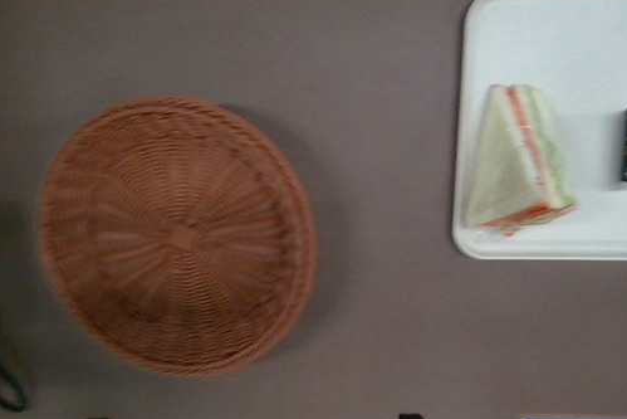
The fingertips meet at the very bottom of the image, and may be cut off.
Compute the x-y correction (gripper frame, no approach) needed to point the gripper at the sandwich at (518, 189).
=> 19.9 cm right, 6.7 cm up.
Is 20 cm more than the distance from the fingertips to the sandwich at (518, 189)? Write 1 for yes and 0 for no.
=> 0
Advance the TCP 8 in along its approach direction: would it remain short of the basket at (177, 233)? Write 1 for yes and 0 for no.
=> 1
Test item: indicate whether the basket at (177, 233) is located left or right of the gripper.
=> Left.
